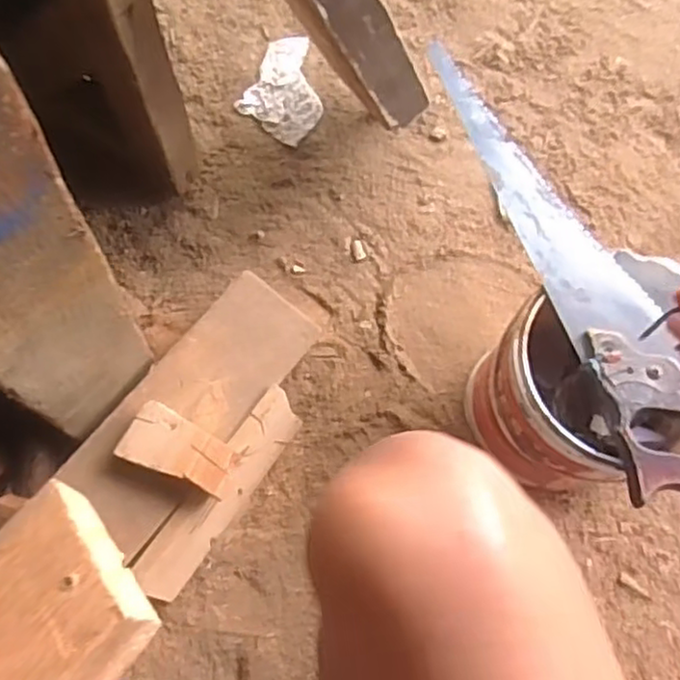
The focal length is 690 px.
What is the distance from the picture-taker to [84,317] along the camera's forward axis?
1.609 ft

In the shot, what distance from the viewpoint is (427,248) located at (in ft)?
2.725

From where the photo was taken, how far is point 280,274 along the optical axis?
2.645ft

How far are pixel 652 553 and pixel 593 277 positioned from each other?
326 mm

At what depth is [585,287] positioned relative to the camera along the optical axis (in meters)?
0.604

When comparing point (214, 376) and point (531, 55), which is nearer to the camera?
point (214, 376)

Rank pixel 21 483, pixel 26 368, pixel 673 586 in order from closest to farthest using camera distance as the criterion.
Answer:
pixel 26 368 < pixel 21 483 < pixel 673 586

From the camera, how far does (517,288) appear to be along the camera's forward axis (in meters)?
0.812

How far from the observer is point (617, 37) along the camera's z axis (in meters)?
0.948

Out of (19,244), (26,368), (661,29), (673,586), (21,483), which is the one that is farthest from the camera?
(661,29)

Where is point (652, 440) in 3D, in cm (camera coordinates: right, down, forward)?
(29.5, 9.6, 67.7)

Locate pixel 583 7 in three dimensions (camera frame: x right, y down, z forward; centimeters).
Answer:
(32.7, -45.1, 96.4)

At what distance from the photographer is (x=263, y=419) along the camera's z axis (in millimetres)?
661

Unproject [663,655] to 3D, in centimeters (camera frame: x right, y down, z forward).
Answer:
(32.2, 31.6, 71.2)

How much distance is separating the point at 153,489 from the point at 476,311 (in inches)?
16.18

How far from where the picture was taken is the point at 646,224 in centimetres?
86.9

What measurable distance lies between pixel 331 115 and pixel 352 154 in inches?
2.45

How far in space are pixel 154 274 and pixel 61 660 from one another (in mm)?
599

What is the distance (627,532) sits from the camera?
747 mm

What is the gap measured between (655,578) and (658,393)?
0.273m

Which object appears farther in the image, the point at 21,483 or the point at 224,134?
the point at 224,134

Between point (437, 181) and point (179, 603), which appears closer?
point (179, 603)

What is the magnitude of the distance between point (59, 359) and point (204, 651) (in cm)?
34.6
